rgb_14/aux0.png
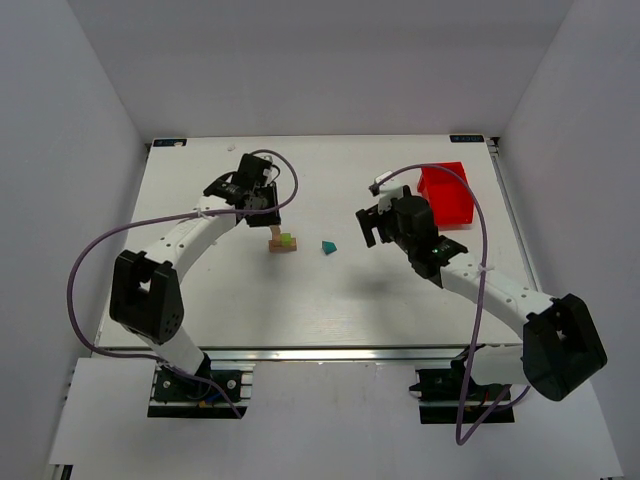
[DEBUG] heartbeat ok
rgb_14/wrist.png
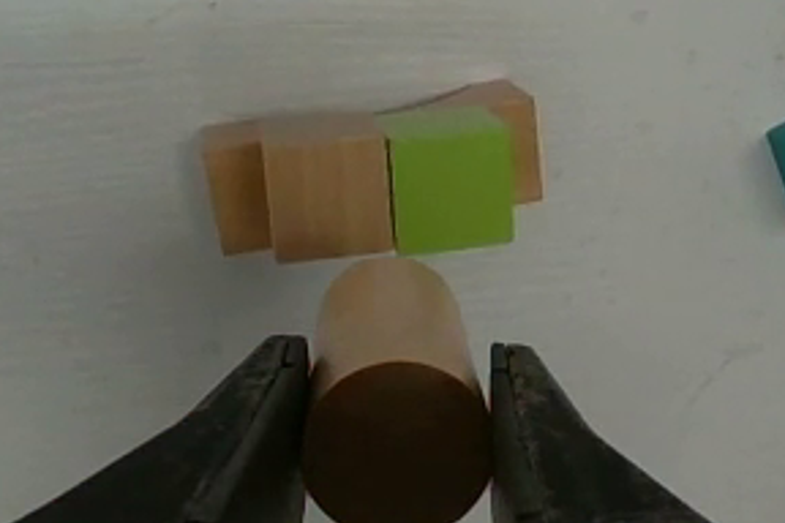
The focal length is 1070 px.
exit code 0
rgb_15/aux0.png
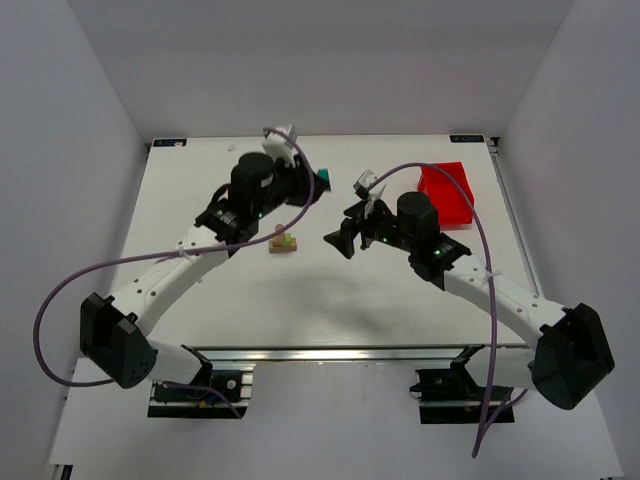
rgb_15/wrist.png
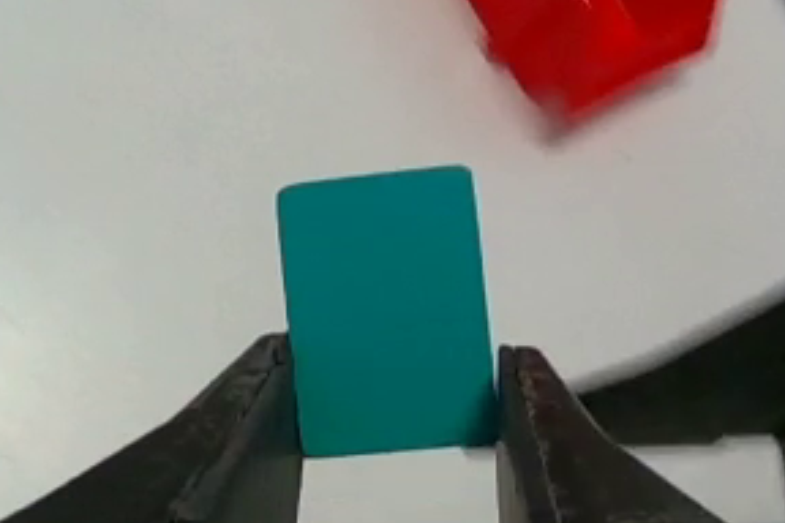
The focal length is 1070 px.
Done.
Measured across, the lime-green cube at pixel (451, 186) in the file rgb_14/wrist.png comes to 0.025 metres.
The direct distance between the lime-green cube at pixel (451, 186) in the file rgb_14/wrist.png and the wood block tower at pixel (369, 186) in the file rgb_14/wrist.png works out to 0.017 metres.
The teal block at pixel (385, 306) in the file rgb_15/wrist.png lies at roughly 0.140 metres from the camera.
